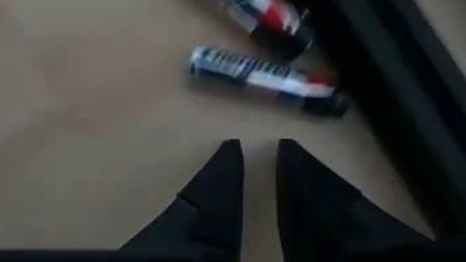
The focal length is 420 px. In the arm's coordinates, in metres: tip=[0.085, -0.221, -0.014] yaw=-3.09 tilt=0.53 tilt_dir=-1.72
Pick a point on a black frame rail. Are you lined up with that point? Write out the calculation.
Black frame rail: at (363, 44)
Where the gripper would land: (251, 155)
Gap right in the picture ≈ 0.025 m
Gap up in the picture ≈ 0.028 m
Picture right, in the arm's axes = (cos(yaw), sin(yaw)) = (cos(-3.09), sin(-3.09)) = (-0.999, -0.052)
Picture up, in the arm's axes = (-sin(yaw), cos(yaw)) = (0.052, -0.999)
Move = gap right × picture right + gap up × picture up = 0.025 × (-0.999, -0.052) + 0.028 × (0.052, -0.999) = (-0.024, -0.029) m
Target = tip + move = (0.085, -0.221) + (-0.024, -0.029) = (0.061, -0.250) m
Distance to move = √((-0.024)² + (-0.029)²) = 0.038 m
Lined up (within 0.02 m)? 0.038 ≥ 0.02, so no
